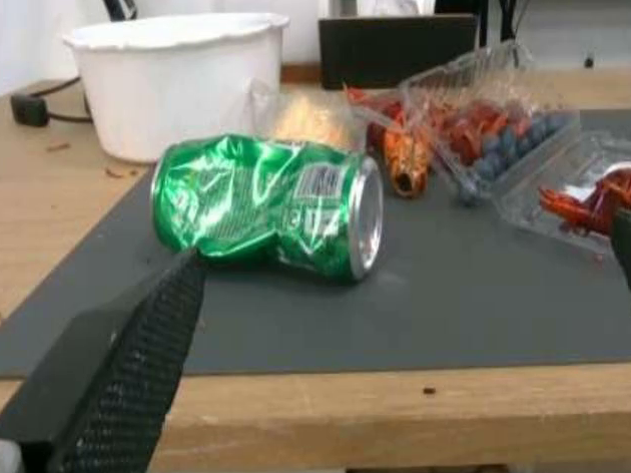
Question: How long is the crushed green can in reality? Round it.
Answer: 6 in

Question: Tell me the distance between the camera and the crushed green can. Round it.
Answer: 12 in

